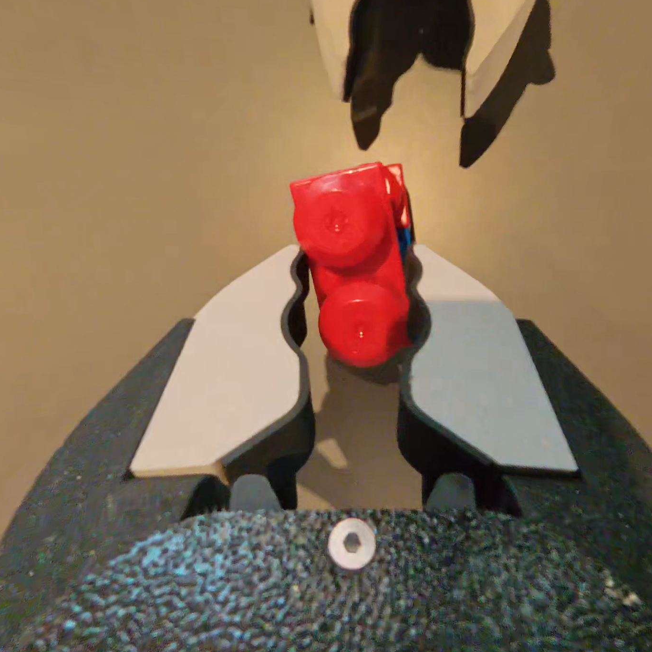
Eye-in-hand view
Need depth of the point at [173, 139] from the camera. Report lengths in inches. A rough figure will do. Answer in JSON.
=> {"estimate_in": 9}
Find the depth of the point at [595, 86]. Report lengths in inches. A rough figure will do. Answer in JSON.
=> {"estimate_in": 7}
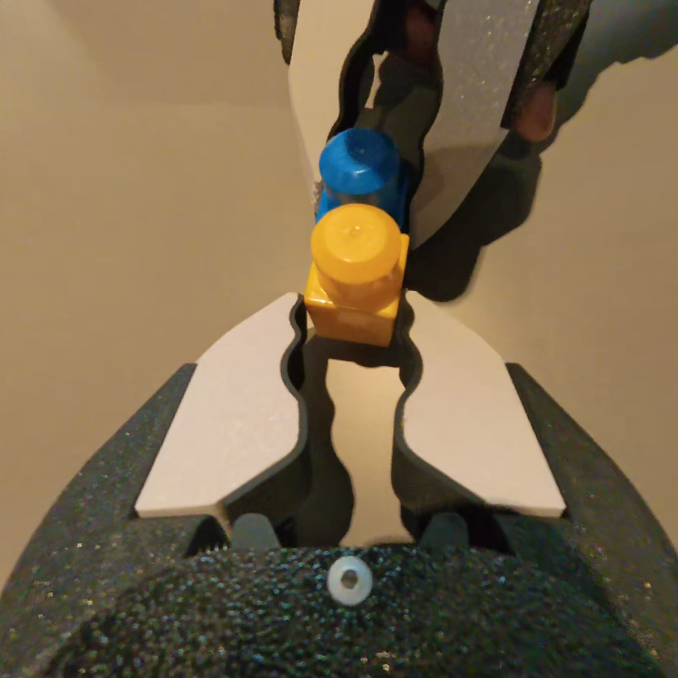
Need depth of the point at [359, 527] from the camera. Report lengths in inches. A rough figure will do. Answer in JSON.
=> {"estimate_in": 5}
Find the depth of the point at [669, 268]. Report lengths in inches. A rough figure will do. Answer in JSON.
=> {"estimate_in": 6}
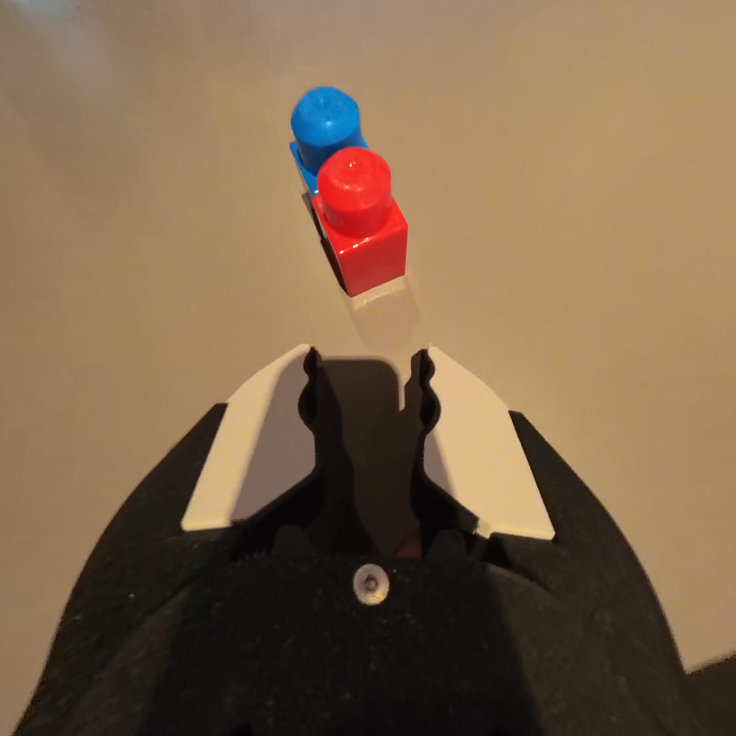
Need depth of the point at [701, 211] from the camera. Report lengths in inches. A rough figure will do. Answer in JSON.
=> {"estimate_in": 6}
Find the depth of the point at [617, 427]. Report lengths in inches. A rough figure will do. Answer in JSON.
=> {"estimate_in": 5}
